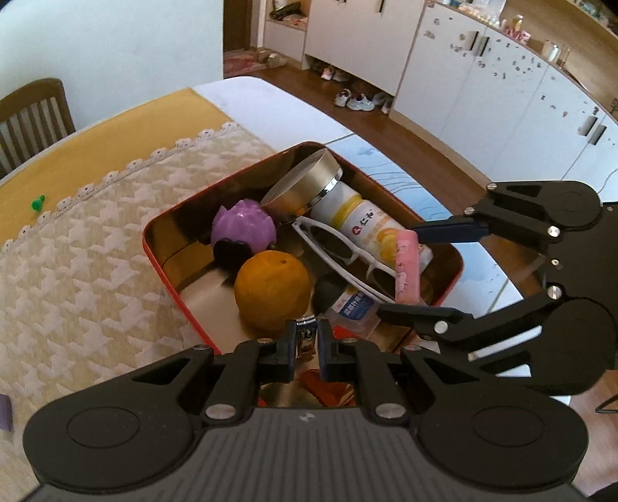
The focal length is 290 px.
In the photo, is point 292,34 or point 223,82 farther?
point 292,34

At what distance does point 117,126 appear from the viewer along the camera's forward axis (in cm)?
34.4

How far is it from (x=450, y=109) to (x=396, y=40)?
59.0 centimetres

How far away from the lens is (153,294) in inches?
8.73

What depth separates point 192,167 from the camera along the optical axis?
0.31 m

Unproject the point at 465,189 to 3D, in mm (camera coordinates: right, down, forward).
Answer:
(976, -414, 1548)

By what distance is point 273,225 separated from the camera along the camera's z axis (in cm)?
21.8

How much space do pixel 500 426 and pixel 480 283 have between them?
274mm

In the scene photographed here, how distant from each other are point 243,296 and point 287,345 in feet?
0.26

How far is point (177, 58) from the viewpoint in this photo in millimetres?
869

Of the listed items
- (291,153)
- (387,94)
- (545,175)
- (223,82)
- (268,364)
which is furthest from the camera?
(387,94)

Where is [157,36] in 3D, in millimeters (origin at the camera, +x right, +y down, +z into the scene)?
(-553, -824, 732)

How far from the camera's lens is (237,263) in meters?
0.21

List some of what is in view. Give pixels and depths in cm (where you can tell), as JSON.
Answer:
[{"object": "houndstooth tablecloth", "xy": [89, 247], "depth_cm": 23.4}, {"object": "purple block", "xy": [5, 411]}, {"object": "purple toy", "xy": [243, 230], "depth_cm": 20.7}, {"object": "small metal nail clipper", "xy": [306, 340], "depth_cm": 13.8}, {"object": "red tin box", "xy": [170, 272]}]

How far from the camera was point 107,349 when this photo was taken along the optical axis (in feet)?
0.62

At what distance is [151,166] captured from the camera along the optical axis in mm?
303

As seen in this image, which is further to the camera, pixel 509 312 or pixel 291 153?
pixel 291 153

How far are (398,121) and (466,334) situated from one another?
6.815ft
